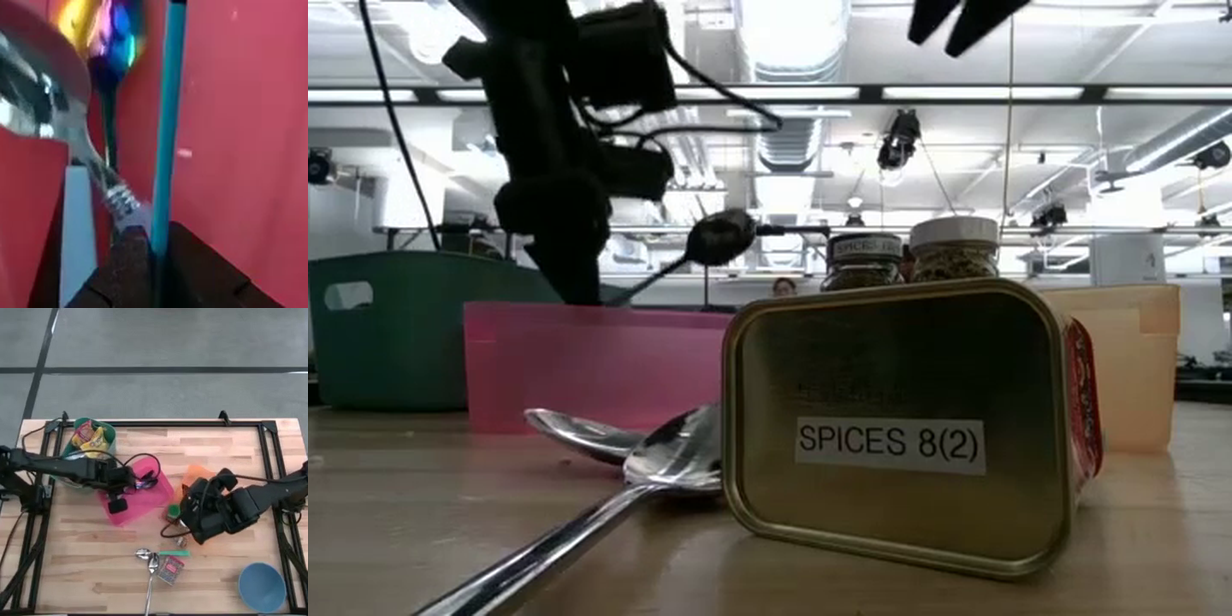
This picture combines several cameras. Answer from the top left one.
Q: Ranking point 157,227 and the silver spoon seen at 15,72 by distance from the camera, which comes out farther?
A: the silver spoon seen at 15,72
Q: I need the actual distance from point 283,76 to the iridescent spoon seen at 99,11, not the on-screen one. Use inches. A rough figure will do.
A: about 3 in
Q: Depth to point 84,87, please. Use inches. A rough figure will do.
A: about 6 in
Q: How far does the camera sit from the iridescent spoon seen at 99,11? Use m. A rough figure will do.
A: about 0.15 m
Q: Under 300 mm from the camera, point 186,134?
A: yes
